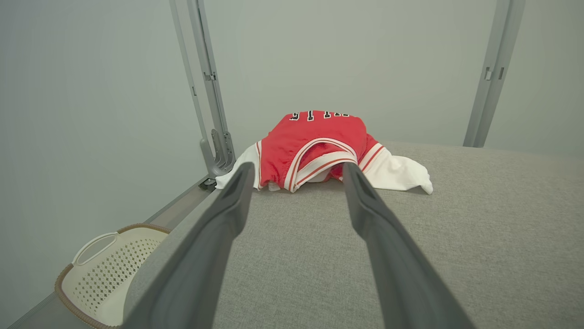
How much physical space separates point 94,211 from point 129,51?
48.2 cm

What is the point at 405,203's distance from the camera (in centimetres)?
32.1

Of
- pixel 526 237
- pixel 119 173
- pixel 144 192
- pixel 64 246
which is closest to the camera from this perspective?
pixel 526 237

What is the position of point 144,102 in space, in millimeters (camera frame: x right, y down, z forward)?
(-481, -181, 717)

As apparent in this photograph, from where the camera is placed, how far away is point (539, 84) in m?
0.62

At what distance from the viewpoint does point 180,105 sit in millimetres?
851

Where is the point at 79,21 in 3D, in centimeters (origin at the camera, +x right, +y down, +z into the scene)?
(-53.4, -34.2, 52.6)

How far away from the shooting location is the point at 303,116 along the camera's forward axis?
17.20 inches

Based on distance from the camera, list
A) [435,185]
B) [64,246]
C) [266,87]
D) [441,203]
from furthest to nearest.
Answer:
1. [266,87]
2. [64,246]
3. [435,185]
4. [441,203]

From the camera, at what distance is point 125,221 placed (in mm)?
709

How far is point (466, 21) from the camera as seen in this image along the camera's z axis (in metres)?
0.62

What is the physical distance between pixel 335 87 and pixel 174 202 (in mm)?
770

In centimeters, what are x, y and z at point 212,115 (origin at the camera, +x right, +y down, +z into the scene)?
(-36.5, -19.5, 103.2)

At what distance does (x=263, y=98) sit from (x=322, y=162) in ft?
2.23

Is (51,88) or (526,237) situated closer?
(526,237)

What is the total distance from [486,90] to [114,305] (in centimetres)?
128.0

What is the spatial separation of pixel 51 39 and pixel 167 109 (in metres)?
0.35

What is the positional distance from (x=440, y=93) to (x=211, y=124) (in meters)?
0.90

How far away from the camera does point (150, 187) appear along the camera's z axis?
0.78 meters

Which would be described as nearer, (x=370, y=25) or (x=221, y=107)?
(x=370, y=25)

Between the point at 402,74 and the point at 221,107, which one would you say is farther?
the point at 221,107

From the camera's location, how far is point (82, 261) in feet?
1.84

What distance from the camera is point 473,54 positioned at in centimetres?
64.4
